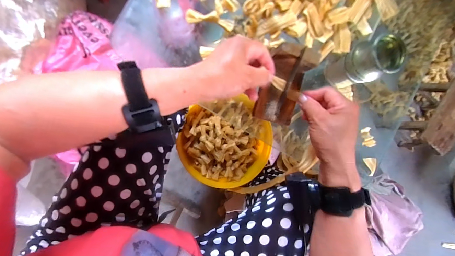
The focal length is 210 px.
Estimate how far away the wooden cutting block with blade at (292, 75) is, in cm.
31.0
